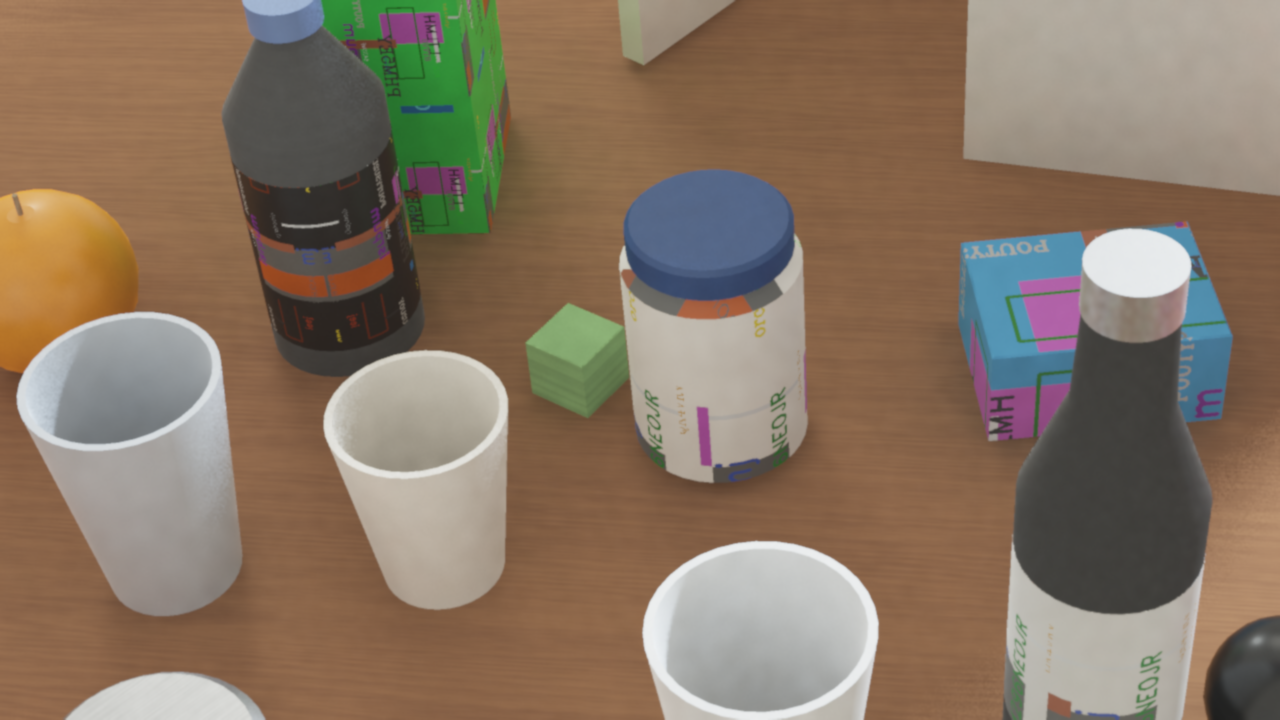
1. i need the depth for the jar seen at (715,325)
84.5 cm
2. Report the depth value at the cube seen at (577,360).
92.6 cm
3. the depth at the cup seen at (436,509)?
82.3 cm
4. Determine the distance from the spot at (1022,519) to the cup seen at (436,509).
23.0 cm
